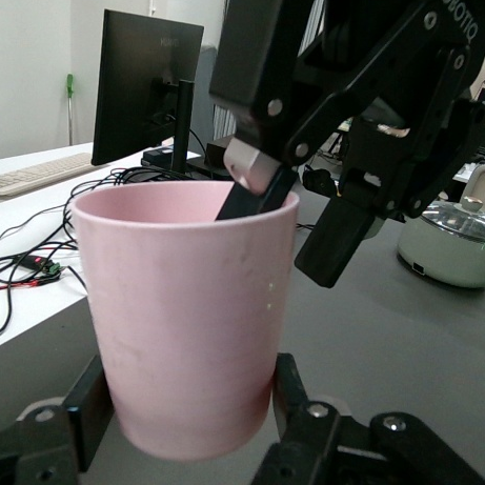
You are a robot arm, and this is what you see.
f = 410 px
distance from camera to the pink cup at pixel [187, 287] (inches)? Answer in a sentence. It's 3.8 inches away.
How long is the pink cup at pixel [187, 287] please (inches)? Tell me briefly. About 3.7 inches.
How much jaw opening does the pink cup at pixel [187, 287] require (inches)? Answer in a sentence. I'd estimate 2.1 inches.
